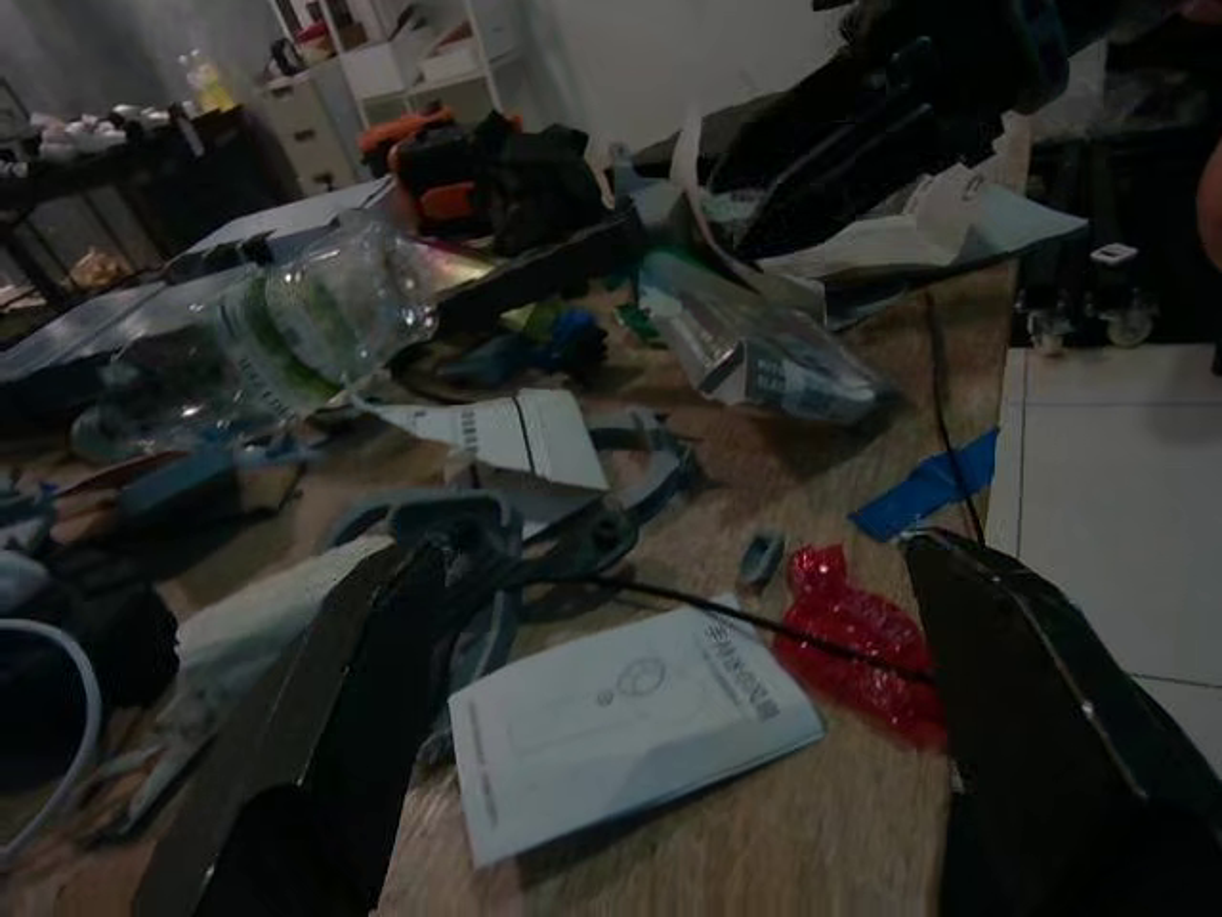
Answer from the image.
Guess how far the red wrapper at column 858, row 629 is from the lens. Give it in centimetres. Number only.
20.8

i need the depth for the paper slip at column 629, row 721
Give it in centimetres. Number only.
19.7

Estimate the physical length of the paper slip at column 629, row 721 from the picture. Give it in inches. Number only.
3.4

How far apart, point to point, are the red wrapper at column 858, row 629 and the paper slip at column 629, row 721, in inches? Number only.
2.6

